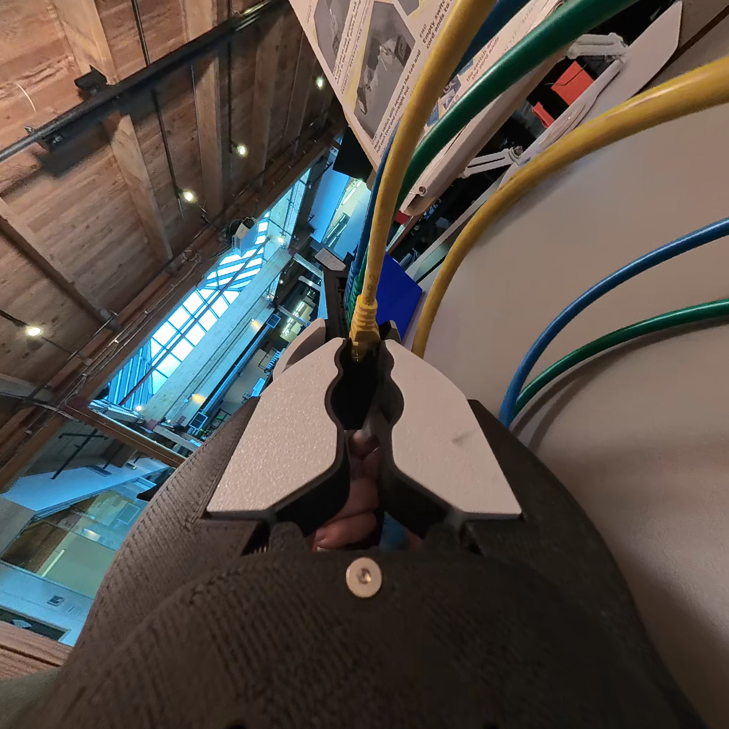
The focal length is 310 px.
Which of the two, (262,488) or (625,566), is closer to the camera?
(262,488)

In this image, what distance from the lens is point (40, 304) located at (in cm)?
345.5

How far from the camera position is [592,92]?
1.194 feet

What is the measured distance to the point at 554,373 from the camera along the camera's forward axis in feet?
0.526

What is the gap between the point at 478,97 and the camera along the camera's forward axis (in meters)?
0.072

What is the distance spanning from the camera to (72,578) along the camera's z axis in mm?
4125

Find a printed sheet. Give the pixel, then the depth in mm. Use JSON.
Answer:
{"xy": [374, 67], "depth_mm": 391}

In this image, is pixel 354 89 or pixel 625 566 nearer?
pixel 625 566

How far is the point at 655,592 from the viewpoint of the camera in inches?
3.50

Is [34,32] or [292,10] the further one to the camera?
[292,10]

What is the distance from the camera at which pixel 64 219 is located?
3.103m

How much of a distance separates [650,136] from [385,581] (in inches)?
13.35

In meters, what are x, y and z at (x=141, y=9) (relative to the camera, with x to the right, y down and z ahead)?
(-1.876, -2.987, 2.572)

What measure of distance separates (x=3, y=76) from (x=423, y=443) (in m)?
3.735

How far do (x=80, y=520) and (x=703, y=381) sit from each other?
267.65 inches

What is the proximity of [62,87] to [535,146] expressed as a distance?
3.770m

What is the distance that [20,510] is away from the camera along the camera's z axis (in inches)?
152.99

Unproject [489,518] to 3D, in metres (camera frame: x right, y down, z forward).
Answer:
(0.026, 0.032, 0.063)
